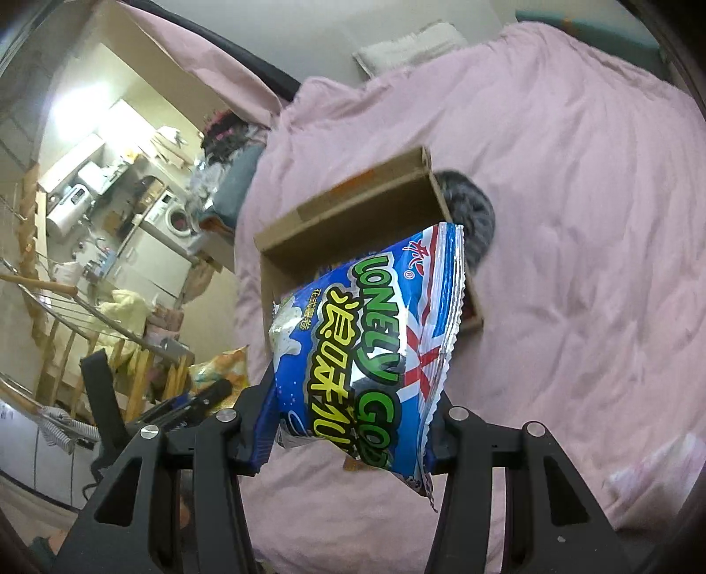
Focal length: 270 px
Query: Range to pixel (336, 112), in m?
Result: Approximately 0.872 metres
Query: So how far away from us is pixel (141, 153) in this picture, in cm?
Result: Approximately 212.8 centimetres
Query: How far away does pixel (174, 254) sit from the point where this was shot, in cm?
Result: Approximately 250.7 centimetres
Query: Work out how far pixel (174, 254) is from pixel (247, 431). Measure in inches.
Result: Approximately 119.7 inches
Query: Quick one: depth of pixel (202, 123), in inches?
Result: Approximately 52.3 inches
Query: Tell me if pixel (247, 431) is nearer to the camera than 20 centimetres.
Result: Yes
